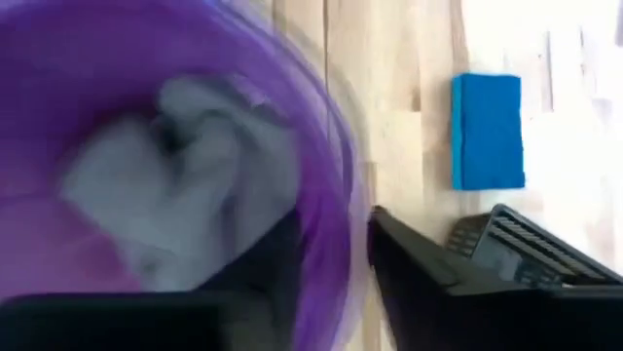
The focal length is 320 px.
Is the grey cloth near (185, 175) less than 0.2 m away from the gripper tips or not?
yes

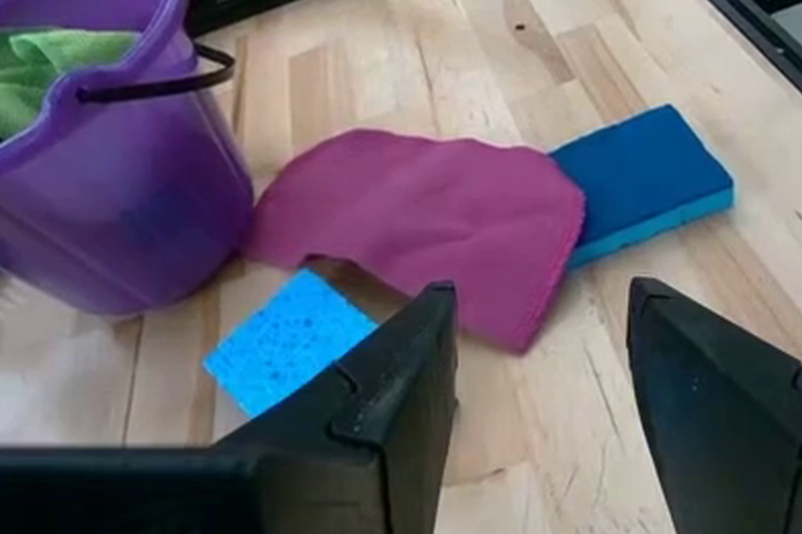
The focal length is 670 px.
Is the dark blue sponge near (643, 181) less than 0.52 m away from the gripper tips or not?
yes

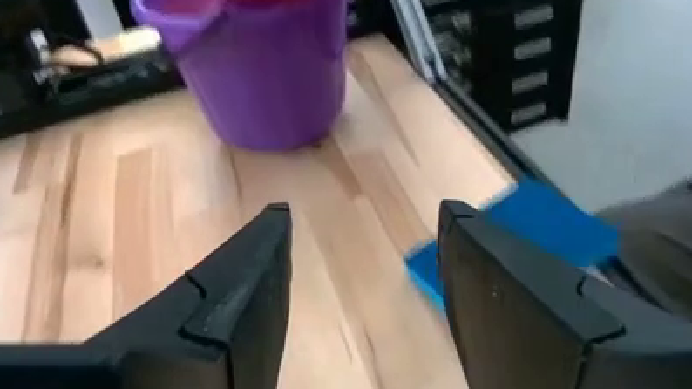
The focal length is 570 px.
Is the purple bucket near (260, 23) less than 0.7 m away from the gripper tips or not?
yes

